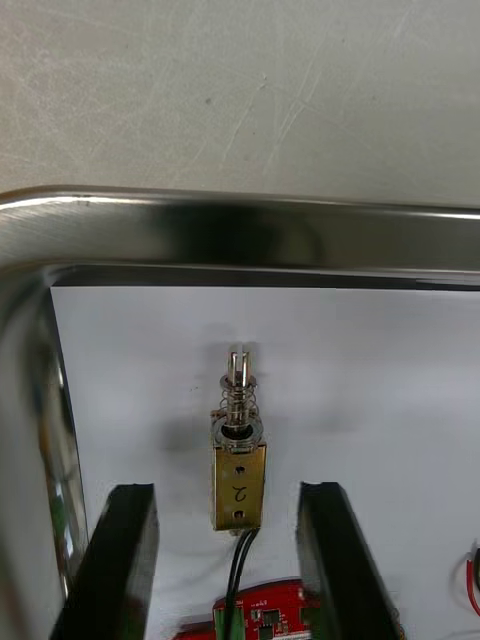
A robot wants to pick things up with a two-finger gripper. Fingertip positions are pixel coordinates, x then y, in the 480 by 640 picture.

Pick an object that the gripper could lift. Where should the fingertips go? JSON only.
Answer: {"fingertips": [[170, 433], [297, 425]]}

